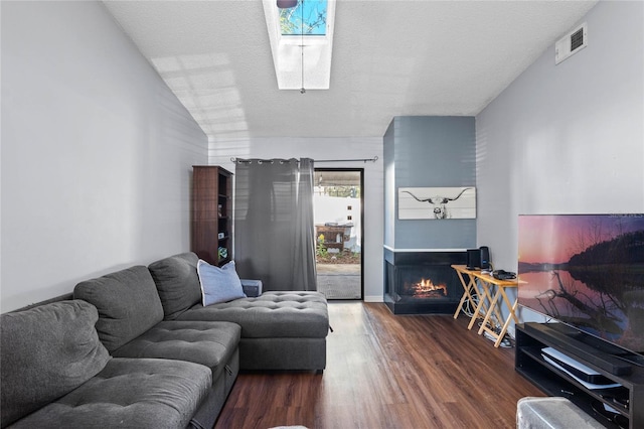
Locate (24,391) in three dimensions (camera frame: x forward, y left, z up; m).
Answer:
(1.22, 1.18, -0.70)

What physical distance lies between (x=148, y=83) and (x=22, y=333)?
2346mm

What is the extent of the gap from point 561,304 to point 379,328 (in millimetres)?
1794

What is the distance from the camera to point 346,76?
3.11 meters

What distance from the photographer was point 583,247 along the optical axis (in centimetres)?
196

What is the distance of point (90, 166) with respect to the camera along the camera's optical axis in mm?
2066

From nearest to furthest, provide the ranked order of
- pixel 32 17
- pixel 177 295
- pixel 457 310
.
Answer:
1. pixel 32 17
2. pixel 177 295
3. pixel 457 310

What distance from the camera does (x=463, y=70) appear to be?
3047 millimetres

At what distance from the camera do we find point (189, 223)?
12.3ft

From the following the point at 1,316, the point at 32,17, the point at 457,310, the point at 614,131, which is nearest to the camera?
the point at 1,316

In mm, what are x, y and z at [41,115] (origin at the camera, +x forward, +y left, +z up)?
(1676, 1530, 541)

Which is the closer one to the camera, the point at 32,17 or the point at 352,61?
the point at 32,17

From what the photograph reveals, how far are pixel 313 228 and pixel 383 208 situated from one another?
119 cm

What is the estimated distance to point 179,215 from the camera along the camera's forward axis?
348 cm

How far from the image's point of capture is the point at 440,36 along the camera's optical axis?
2582mm

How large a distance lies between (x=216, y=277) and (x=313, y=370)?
123 centimetres

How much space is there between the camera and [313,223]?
4098mm

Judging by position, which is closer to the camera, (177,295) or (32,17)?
(32,17)

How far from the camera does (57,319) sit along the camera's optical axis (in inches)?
56.0

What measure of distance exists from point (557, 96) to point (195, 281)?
11.5 feet

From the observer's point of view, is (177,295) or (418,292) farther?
(418,292)

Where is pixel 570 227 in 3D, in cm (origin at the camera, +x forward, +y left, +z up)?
(207, -167, -8)

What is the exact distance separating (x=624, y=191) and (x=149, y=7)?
137 inches
